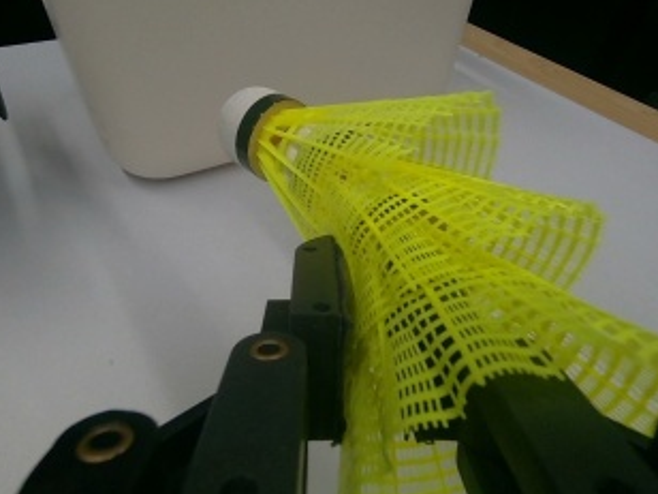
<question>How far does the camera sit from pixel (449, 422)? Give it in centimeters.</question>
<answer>Estimated at 7.0 cm.</answer>
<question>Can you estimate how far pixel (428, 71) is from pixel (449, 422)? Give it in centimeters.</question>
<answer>Best guess: 28.3 cm.</answer>
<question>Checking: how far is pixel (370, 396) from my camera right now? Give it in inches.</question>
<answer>It's 3.2 in away.</answer>
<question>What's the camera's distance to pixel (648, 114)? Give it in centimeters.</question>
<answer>It's 40.5 cm away.</answer>
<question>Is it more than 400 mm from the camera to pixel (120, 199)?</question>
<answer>No.</answer>
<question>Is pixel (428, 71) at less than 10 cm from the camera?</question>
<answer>No.</answer>
